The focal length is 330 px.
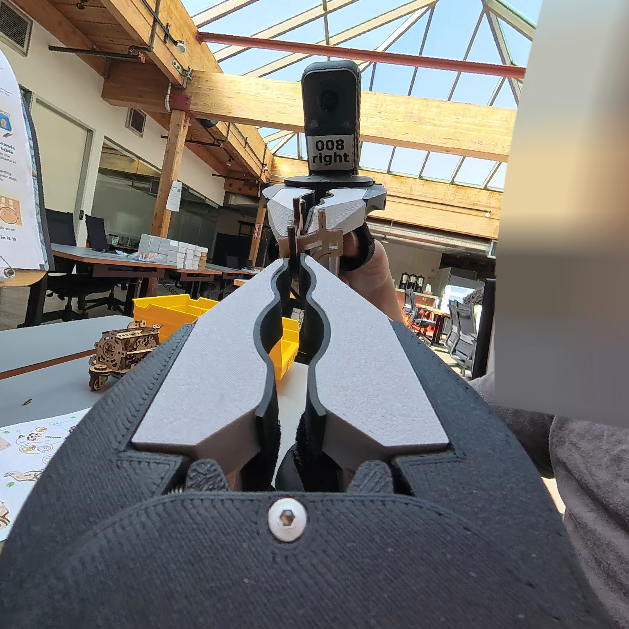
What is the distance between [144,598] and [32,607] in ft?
0.046

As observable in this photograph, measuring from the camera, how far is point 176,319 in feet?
1.872

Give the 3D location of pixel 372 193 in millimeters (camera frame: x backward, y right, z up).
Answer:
(-217, 38, 83)

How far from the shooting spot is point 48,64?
144.03 inches

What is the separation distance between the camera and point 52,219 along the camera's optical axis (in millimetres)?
2738

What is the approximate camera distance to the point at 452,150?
415.6 cm

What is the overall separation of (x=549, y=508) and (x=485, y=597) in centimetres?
2.2

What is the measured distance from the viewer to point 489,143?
4.048 meters

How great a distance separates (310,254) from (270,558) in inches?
4.93

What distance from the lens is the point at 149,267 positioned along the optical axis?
281.2cm

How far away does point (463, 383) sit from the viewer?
0.262 ft

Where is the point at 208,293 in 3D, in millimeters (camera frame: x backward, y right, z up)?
(-4617, -1516, 344)

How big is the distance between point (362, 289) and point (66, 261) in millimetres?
2877

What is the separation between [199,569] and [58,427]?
39.4 centimetres

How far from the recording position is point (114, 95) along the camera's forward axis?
14.767 feet

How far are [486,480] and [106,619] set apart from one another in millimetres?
60

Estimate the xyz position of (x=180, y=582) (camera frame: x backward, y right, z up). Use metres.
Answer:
(-0.046, -0.018, -0.035)

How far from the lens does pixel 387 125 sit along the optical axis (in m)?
4.163
